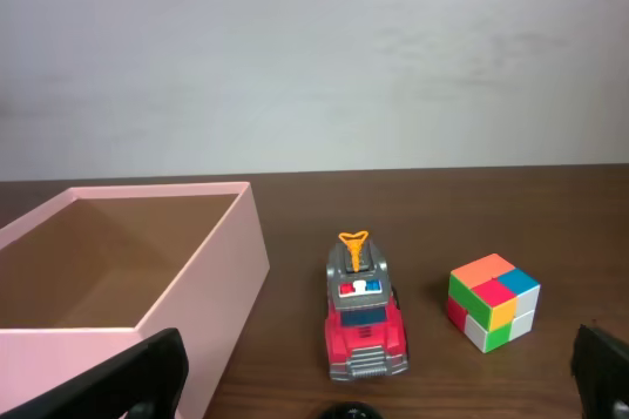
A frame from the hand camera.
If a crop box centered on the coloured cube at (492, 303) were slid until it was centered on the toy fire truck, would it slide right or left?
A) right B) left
B
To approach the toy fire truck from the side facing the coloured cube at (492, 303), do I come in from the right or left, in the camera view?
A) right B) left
A
